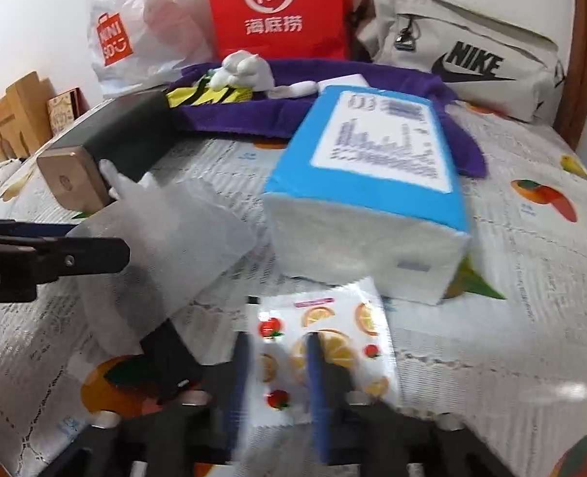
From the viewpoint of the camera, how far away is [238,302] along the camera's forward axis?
5.88 inches

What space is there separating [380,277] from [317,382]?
6.5 centimetres

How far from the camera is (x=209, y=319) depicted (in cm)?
14.3

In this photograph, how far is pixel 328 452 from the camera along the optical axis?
0.200 ft

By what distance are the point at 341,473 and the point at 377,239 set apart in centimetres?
9.8

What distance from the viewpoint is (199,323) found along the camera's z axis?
0.465 feet

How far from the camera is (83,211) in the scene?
0.716 feet

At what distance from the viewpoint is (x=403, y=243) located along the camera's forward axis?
0.386 ft

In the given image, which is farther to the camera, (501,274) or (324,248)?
(501,274)

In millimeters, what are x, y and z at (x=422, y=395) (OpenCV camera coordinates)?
(58, 68, 111)

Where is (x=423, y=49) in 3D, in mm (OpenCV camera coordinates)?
(196, -287, 352)

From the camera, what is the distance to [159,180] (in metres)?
0.24

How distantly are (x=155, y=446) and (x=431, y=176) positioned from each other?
14.2cm

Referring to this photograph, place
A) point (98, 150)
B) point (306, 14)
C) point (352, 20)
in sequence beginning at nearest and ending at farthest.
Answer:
point (98, 150), point (306, 14), point (352, 20)

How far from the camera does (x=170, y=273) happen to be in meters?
0.16

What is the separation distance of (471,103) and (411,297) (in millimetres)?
414

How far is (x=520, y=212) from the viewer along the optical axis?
196mm

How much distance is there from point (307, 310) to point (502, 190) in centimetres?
21.1

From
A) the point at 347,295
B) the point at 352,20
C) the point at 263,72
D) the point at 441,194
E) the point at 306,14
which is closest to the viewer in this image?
the point at 441,194

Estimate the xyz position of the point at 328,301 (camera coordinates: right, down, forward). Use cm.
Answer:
(1.7, 2.9, 13.7)

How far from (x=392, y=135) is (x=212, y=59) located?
0.48 m

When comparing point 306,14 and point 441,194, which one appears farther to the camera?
point 306,14

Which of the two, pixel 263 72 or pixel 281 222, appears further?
pixel 263 72
